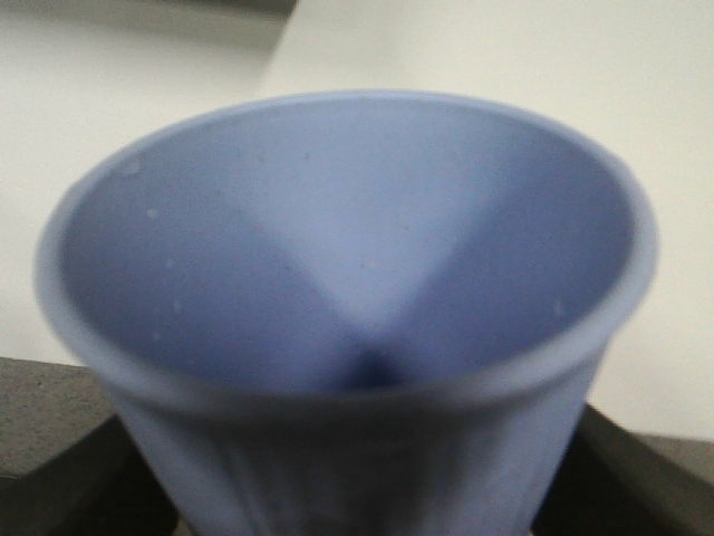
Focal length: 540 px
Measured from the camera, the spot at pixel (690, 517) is 2.6 inches away.
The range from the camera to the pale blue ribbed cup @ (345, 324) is 5.3 inches.
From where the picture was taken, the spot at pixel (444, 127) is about 4.4 inches away.
